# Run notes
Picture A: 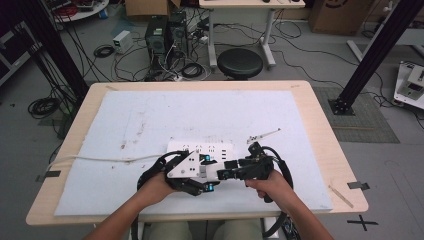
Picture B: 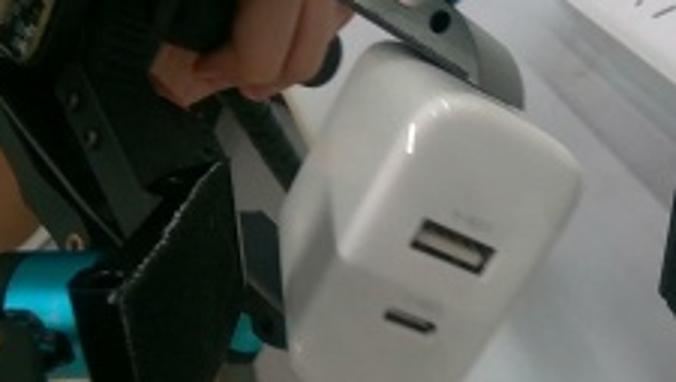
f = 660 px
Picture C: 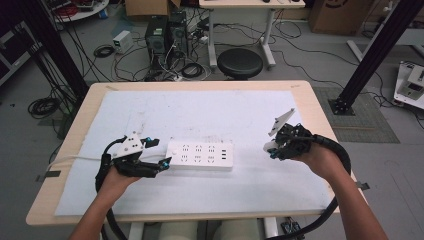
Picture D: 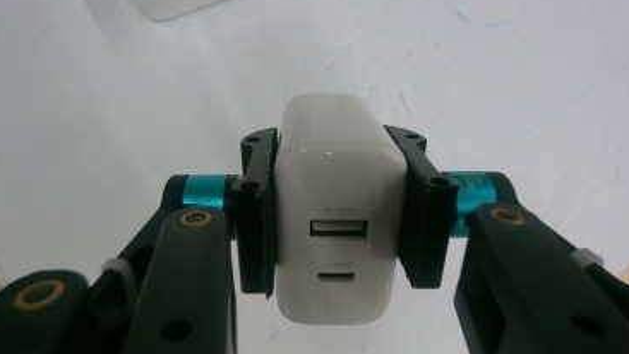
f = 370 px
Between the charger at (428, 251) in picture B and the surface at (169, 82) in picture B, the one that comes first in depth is the charger at (428, 251) in picture B.
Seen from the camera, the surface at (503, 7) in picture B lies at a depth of 331 millimeters.
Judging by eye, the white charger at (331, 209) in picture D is 91 millimeters from the camera.
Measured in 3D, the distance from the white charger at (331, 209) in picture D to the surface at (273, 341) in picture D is 139 millimeters.
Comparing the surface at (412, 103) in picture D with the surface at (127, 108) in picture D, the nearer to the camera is the surface at (127, 108) in picture D.
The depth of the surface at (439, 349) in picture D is 224 millimeters.
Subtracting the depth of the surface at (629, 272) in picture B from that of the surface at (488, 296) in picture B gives -112 millimeters.
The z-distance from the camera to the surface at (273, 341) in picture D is 200 millimeters.
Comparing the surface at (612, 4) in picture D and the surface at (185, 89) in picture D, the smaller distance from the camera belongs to the surface at (185, 89) in picture D.
